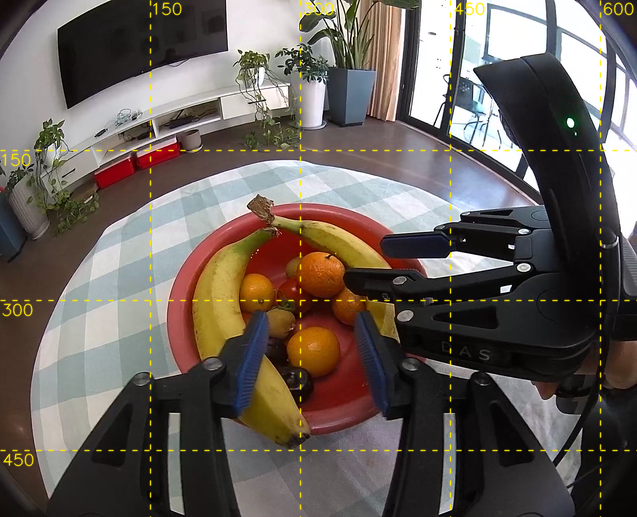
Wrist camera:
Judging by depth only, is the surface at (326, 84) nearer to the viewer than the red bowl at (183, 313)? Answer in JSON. {"value": false}
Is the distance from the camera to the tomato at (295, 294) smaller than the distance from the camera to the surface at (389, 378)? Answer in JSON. {"value": false}
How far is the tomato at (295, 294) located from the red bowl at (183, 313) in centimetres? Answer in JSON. {"value_cm": 8.9}
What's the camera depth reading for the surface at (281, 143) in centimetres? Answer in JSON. {"value_cm": 158.4}
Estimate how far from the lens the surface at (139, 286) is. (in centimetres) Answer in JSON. {"value_cm": 23.2}
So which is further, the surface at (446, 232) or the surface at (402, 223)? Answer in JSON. {"value": "surface at (402, 223)"}
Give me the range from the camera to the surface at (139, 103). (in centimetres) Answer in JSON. {"value_cm": 127.2}
